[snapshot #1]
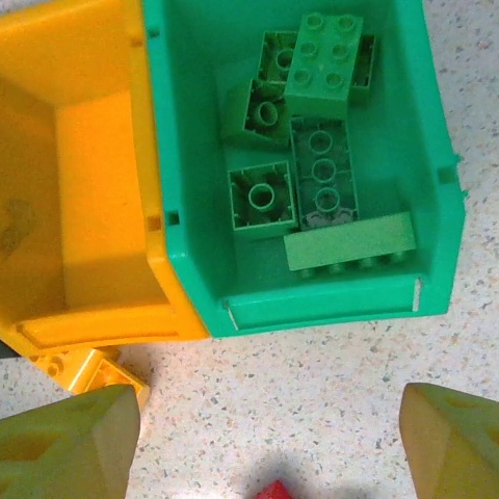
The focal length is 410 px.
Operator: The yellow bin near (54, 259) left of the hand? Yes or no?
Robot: Yes
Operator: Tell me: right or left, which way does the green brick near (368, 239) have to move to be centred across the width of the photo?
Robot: Left
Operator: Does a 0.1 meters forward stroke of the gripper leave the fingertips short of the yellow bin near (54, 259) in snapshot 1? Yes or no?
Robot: Yes
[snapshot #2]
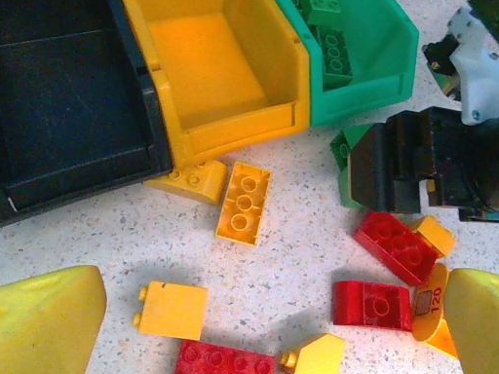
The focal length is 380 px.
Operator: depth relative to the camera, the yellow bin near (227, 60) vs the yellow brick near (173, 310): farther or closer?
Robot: Farther
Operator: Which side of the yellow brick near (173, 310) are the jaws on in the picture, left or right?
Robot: Right
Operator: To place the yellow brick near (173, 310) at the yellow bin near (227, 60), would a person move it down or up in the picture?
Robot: Up
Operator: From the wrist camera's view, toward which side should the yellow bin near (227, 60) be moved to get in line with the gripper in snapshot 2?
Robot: Right
